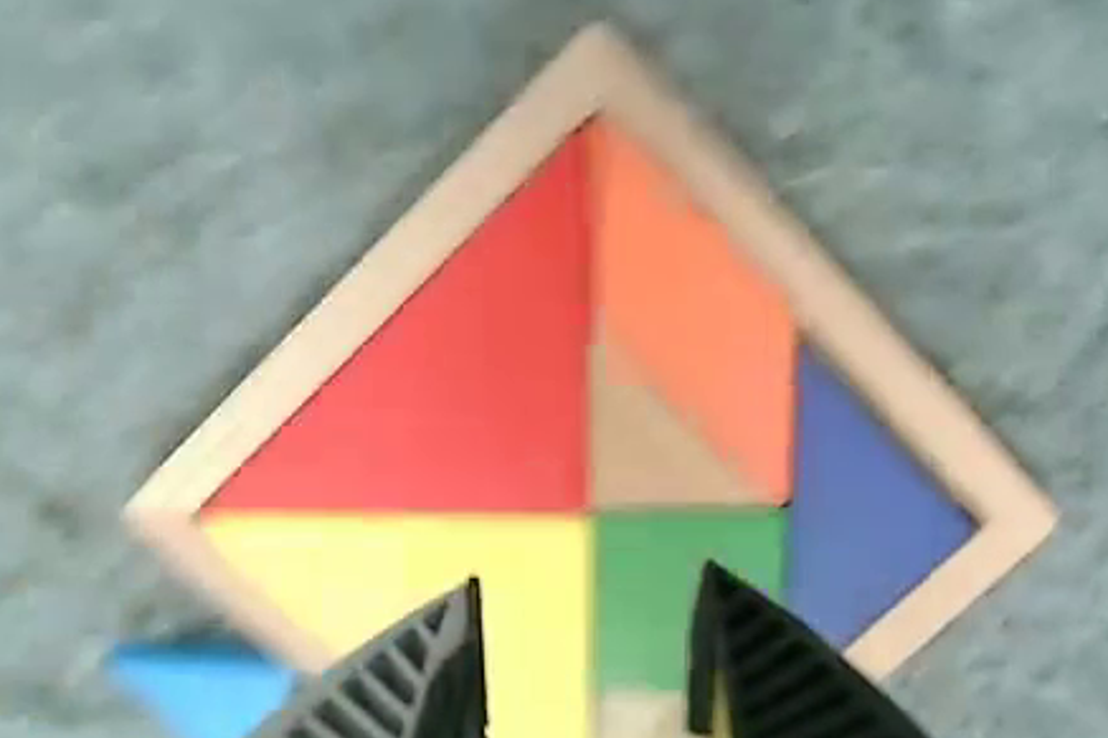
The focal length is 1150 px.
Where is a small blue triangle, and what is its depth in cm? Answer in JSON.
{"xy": [209, 688], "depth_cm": 20.8}
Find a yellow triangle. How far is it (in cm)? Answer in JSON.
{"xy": [343, 574], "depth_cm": 20.3}
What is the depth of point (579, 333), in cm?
19.1
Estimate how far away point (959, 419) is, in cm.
19.7
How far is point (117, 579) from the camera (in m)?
0.21
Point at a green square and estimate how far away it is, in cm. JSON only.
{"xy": [652, 554], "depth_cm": 20.4}
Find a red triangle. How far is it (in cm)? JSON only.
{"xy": [457, 414], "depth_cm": 19.5}
